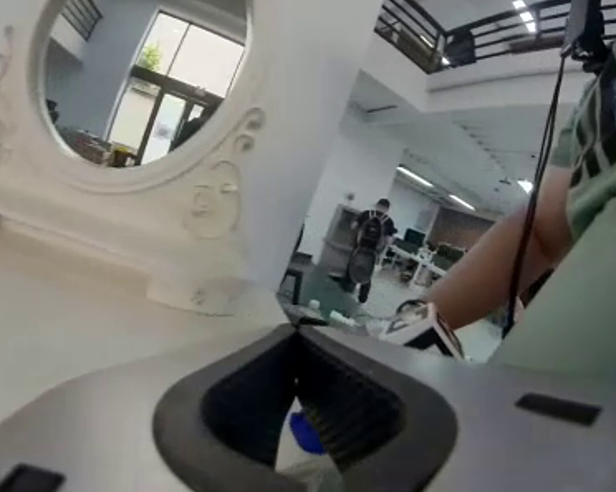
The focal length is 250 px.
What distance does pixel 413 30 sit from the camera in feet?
7.214

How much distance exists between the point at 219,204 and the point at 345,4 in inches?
24.49

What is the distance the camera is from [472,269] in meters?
0.311

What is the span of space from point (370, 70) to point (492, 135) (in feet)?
6.117

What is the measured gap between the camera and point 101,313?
0.328 metres

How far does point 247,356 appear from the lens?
0.084 meters

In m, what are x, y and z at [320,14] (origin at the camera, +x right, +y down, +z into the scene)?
(0.040, -0.566, 0.459)

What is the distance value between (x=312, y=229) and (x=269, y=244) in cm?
325.0

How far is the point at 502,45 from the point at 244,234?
346.2 cm

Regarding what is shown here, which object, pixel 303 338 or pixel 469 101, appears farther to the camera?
pixel 469 101

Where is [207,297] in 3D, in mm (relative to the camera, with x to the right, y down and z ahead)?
(-184, 99, 449)

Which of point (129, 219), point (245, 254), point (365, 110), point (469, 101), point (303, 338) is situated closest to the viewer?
point (303, 338)

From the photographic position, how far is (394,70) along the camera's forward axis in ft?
7.102

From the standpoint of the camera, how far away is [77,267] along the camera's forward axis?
0.382 m

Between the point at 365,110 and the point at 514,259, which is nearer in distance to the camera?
the point at 514,259

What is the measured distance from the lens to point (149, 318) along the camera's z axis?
0.378 m

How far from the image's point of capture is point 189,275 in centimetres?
42.4

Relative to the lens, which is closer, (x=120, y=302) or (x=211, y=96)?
(x=120, y=302)

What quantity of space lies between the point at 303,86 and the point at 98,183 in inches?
19.84

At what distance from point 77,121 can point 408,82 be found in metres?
2.928

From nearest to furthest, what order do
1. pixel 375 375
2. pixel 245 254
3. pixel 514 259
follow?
pixel 375 375
pixel 514 259
pixel 245 254

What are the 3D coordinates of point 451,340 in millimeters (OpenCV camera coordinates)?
(143, 98, 235)

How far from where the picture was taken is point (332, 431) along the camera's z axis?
9.2 cm
